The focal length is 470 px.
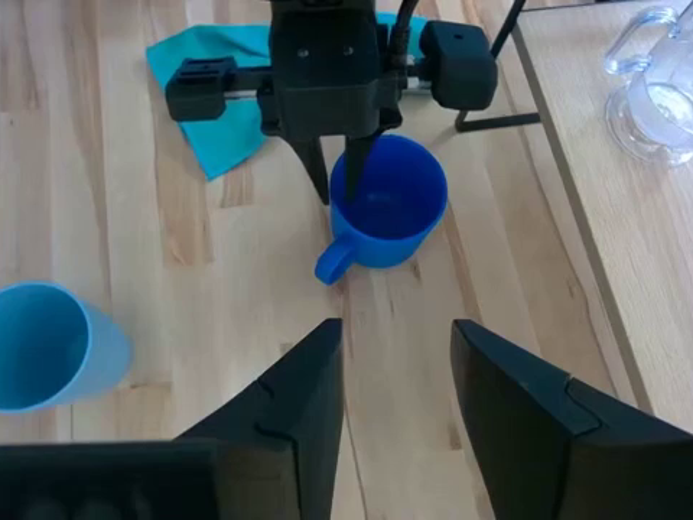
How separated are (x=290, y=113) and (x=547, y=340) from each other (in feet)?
1.007

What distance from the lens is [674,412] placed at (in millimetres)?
249

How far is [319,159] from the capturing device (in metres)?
0.300

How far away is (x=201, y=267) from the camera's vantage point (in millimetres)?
409

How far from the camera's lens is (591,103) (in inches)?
11.92

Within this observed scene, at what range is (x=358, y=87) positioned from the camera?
0.685 feet

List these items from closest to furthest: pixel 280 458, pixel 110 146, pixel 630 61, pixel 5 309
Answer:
pixel 280 458 → pixel 630 61 → pixel 5 309 → pixel 110 146

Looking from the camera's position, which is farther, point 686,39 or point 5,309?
point 5,309

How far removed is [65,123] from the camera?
1.449 ft

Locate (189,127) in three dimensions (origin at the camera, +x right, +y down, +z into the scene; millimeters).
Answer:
(-142, -120, 432)

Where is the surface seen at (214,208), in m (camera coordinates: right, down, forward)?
(-0.117, -0.046, 0.425)

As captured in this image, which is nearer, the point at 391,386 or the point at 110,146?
the point at 391,386

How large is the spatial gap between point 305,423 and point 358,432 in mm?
338

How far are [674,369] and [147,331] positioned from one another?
0.373 metres

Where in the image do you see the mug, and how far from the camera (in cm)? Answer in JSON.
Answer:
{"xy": [389, 204], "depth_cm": 41.7}

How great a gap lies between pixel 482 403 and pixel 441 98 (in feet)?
0.701

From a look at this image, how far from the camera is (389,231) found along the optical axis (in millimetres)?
409

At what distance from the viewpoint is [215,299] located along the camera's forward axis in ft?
1.320
